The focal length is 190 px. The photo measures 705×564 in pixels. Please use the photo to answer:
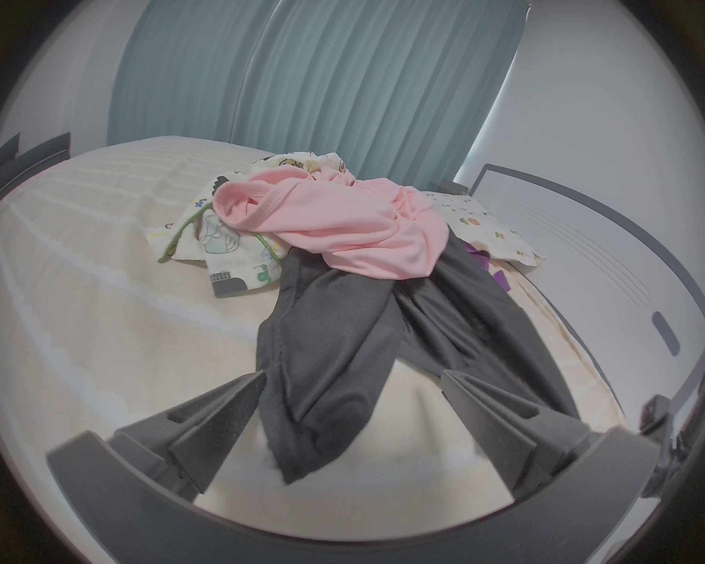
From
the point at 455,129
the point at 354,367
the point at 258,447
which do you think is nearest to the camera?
the point at 258,447

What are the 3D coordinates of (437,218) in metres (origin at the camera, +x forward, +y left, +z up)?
(0.219, -0.106, 0.079)

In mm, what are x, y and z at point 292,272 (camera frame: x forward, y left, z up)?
(144, 46, 7)

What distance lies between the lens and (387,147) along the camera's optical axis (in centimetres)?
118.1

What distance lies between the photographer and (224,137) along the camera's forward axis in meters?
1.029

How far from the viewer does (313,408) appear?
0.086 m

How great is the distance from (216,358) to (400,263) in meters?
0.149

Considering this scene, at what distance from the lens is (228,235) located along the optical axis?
13.6cm

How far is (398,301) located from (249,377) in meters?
0.132

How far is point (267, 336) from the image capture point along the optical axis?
110 mm

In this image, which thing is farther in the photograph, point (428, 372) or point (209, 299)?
point (428, 372)

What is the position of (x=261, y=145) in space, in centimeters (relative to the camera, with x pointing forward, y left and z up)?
(111.4, 65.2, 97.8)

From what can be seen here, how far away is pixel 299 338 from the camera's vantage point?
0.107 m

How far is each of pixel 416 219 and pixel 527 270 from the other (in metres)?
0.765

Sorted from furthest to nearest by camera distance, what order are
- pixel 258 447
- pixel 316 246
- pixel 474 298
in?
1. pixel 474 298
2. pixel 316 246
3. pixel 258 447

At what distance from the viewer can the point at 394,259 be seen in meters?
0.155

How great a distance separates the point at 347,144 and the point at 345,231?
1.370 meters

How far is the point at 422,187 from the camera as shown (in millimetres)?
1416

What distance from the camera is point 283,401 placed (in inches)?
3.34

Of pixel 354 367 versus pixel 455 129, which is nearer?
pixel 354 367

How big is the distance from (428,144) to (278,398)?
5.409 ft

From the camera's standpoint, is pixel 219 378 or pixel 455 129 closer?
pixel 219 378

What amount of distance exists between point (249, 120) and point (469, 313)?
1648 millimetres
